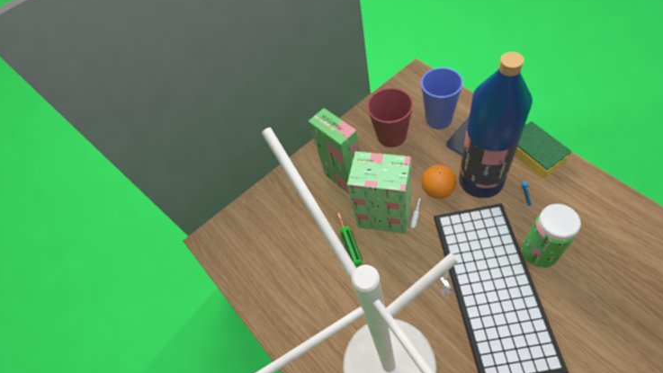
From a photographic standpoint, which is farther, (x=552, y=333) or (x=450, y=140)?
(x=450, y=140)

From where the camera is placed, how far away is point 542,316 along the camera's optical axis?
0.683 meters

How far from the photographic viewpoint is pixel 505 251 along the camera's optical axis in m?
0.748

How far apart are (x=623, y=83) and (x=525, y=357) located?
4.895 ft

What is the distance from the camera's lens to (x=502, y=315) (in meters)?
0.691

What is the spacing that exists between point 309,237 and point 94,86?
481 millimetres

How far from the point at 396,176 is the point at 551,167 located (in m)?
0.334

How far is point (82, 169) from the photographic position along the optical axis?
1.883 m

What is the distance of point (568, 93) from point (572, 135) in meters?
0.209

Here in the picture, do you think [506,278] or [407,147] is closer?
[506,278]

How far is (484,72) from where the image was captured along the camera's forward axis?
181.2 cm

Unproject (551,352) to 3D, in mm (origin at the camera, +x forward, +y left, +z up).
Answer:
(651, -339, -256)

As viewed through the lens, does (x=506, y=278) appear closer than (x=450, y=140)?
Yes

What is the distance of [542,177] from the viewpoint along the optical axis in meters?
0.823

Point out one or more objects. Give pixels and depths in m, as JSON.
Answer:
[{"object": "box", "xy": [380, 191], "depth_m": 0.695}, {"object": "jar", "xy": [551, 235], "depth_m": 0.640}, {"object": "sponge", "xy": [541, 150], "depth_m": 0.817}]

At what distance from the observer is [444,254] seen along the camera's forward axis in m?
0.767

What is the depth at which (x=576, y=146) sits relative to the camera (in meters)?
1.554

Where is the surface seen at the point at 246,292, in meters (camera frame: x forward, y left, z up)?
(0.801, 0.156, -0.198)
